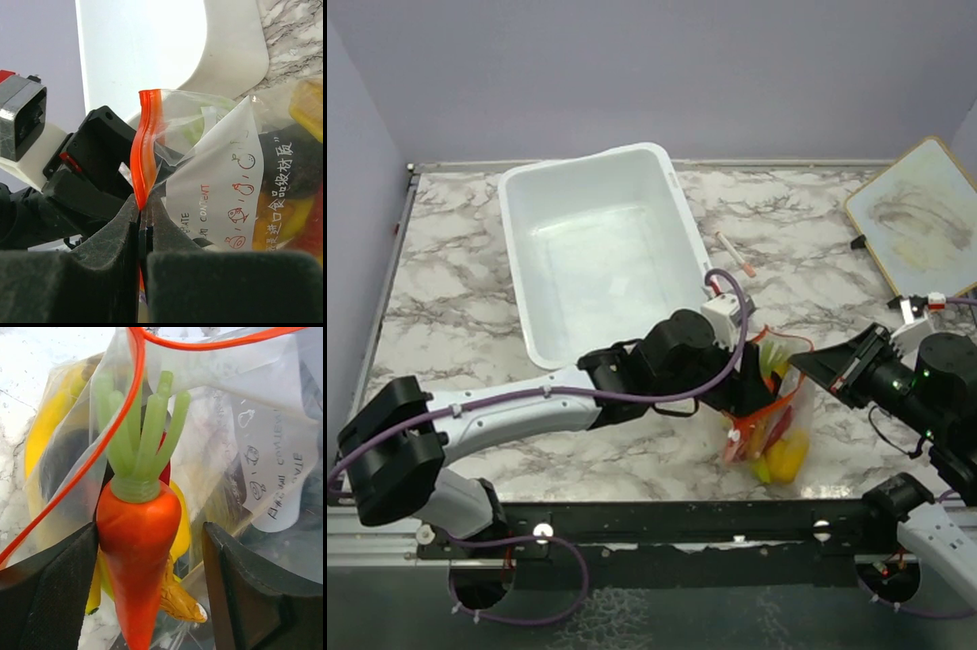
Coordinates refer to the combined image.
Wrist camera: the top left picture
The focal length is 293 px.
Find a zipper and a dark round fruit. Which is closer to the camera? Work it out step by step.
Zipper: at (145, 144), depth: about 15.2 cm
Dark round fruit: at (294, 161), depth: about 17.7 cm
Compare the depths: 15.2 < 17.7
Answer: zipper
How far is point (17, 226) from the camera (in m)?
0.249
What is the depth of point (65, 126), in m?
0.838
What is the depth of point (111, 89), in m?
0.540
